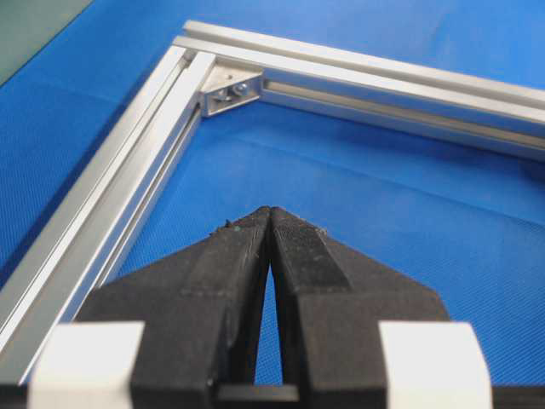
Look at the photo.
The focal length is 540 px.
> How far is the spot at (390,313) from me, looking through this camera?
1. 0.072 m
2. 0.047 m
1
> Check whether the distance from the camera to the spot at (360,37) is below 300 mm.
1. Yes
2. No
2
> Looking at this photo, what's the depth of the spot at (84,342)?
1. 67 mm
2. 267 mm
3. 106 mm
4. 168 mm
1
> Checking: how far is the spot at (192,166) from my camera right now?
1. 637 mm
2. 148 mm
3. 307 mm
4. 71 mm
3
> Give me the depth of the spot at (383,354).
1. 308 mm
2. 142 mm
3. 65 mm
3
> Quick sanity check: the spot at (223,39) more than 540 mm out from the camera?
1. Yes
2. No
2
